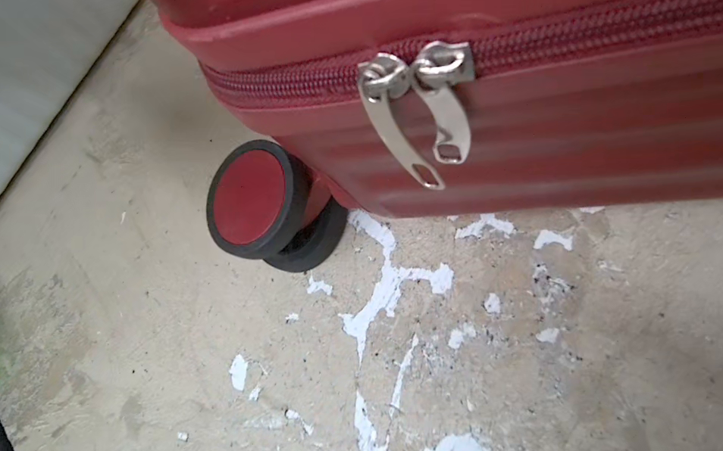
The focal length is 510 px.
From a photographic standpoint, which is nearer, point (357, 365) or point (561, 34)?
point (561, 34)

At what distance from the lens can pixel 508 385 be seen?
0.688 feet

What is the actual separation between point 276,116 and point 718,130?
5.25 inches

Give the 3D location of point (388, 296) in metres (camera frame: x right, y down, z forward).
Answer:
(0.014, 0.032, 0.251)

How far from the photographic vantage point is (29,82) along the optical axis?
17.29 inches

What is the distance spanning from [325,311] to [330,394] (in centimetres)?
3.9

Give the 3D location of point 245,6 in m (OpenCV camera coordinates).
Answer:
(-0.031, -0.055, 0.136)

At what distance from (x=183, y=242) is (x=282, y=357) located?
0.115 metres

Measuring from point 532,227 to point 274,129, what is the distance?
12.4 centimetres

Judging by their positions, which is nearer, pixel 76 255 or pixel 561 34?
pixel 561 34

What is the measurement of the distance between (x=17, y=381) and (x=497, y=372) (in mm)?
328

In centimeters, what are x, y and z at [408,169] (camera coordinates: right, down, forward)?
(1.8, -1.9, 18.4)

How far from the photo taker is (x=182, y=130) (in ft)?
1.257

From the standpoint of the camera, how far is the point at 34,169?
0.461 metres

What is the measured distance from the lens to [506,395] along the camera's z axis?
0.209m

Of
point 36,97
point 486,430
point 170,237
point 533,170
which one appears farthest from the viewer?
point 36,97

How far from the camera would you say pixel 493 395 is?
21.1cm

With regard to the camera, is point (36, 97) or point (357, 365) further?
point (36, 97)

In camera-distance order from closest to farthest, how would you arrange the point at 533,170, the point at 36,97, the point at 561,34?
the point at 561,34 < the point at 533,170 < the point at 36,97

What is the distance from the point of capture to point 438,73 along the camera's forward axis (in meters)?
0.124

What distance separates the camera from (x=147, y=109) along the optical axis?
41.5 centimetres

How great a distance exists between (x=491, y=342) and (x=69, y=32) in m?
0.435

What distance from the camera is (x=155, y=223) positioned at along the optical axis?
356 millimetres
